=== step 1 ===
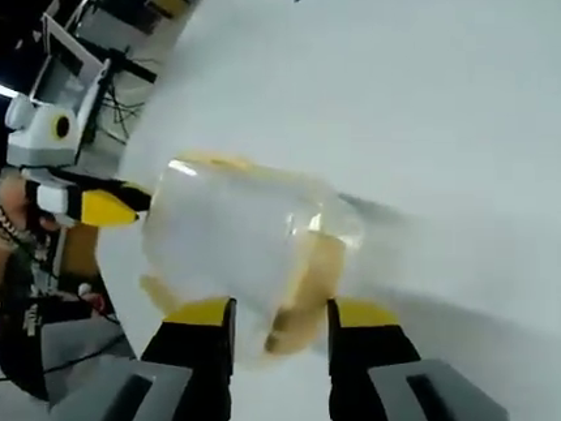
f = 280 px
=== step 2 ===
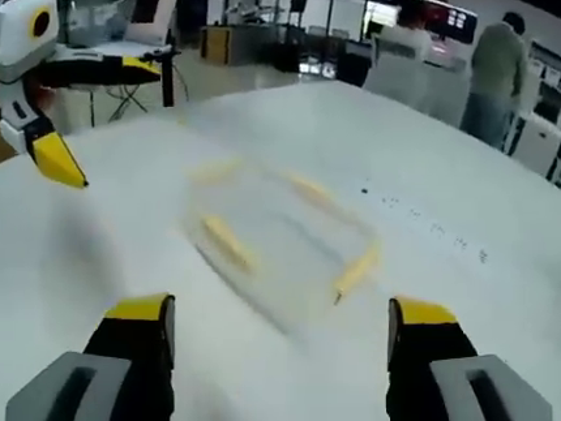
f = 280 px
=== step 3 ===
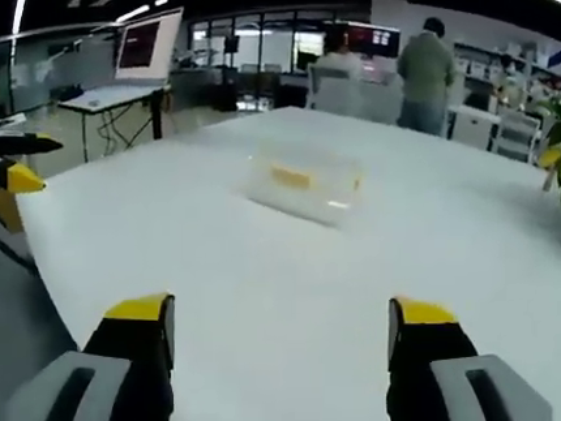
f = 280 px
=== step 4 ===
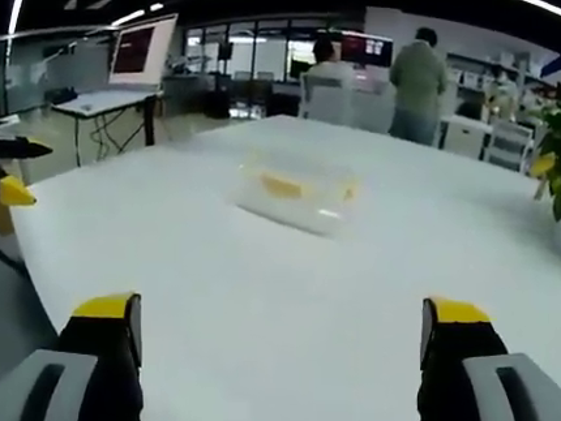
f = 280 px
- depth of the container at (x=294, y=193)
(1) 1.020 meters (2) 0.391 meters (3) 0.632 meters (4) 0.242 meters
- 2
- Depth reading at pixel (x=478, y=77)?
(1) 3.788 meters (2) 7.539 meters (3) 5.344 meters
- 1
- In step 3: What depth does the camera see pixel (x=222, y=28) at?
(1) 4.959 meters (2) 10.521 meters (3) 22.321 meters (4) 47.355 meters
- 1
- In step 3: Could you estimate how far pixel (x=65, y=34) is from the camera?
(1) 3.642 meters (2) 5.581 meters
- 1
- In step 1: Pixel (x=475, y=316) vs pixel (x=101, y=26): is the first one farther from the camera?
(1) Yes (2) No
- 2
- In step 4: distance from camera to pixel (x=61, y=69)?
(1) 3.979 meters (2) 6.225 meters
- 1
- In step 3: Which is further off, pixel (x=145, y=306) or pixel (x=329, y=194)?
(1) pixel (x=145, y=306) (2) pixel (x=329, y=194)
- 2
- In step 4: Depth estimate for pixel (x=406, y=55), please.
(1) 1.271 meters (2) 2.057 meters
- 2
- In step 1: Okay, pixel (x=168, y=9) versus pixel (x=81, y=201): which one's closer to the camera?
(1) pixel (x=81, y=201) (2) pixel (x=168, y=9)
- 1
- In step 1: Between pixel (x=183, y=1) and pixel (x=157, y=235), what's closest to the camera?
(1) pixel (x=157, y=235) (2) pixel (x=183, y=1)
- 1
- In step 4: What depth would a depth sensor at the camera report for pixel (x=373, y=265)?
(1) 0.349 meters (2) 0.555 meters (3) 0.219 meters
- 1
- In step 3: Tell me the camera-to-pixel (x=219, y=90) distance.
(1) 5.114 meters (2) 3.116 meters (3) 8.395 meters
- 1
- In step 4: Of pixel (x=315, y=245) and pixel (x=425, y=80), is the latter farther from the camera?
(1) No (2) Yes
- 2
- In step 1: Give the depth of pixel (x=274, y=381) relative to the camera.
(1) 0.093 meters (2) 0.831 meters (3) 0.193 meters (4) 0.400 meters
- 3
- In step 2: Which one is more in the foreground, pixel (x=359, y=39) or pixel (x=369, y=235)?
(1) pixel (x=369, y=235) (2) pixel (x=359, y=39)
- 1
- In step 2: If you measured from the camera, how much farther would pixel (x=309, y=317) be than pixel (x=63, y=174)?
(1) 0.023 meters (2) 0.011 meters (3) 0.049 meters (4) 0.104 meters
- 4
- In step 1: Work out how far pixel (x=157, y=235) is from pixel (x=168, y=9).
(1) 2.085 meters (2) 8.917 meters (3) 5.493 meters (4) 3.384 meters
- 3
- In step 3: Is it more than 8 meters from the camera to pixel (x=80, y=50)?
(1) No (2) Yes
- 1
